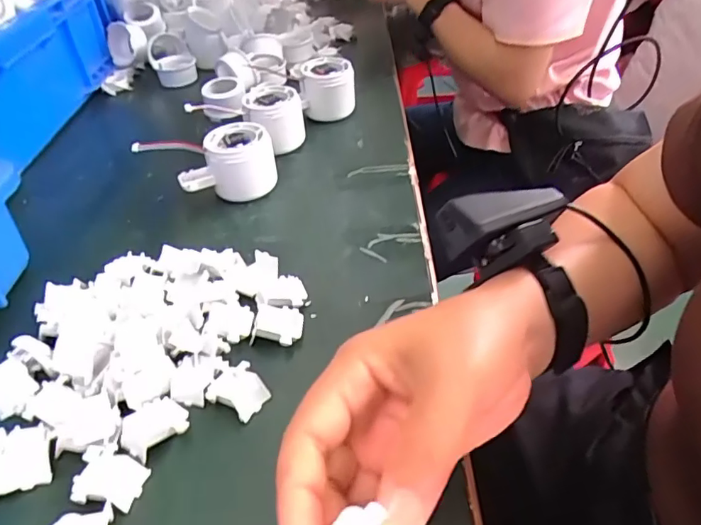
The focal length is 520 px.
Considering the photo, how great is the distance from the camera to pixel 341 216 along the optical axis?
440mm

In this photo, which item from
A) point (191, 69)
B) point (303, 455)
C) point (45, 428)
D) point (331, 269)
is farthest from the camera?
point (191, 69)

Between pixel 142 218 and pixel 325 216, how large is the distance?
17.0 centimetres

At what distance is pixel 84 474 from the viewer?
0.27 m

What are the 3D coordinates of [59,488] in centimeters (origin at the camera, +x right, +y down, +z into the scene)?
(-15.0, 11.6, 26.6)

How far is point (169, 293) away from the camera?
369 mm

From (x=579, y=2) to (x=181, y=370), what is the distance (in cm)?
61.3

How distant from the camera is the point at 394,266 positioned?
0.38 metres

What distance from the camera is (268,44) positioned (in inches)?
24.89

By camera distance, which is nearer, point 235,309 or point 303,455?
point 303,455

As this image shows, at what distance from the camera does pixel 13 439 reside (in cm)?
28.2

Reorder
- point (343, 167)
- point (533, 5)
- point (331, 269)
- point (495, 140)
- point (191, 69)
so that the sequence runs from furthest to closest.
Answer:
point (495, 140)
point (191, 69)
point (533, 5)
point (343, 167)
point (331, 269)

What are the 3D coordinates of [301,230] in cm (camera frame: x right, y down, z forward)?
(-4.0, -2.6, 42.4)

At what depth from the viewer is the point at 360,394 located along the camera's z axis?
20.8cm

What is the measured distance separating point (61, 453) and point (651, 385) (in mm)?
429

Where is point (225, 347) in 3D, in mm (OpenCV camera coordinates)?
(-79, 53, 327)

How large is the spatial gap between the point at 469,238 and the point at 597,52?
0.59 metres

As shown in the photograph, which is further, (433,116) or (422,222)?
(433,116)

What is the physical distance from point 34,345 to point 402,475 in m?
0.26

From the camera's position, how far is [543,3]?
610 mm

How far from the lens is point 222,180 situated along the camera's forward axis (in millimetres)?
452

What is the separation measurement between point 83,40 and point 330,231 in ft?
1.45
